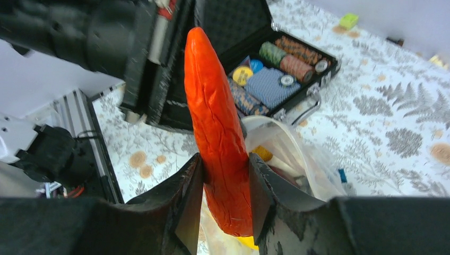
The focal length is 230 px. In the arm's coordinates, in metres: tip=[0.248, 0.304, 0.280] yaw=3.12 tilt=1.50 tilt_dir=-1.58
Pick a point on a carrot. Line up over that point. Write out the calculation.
Carrot: at (215, 122)
Going straight down, the gripper lands at: (225, 158)
Offset right in the image ~ 0.003 m
Offset up in the image ~ 0.000 m
Image right, in the arm's axes = (cos(yaw), sin(yaw)) = (cos(3.12), sin(3.12)) = (-1.000, 0.022)
Image up, in the arm's axes = (-sin(yaw), cos(yaw)) = (-0.022, -1.000)
Move = offset right * image right + offset up * image up = 0.003 * (-1.000, 0.022) + 0.000 * (-0.022, -1.000) = (-0.003, 0.000) m
Goal = tip + move = (0.248, 0.304) + (-0.003, 0.000) = (0.245, 0.304) m
Distance to move = sqrt((-0.003)**2 + 0.000**2) = 0.003 m
Already lined up (within 0.02 m)? 0.003 < 0.02, so yes
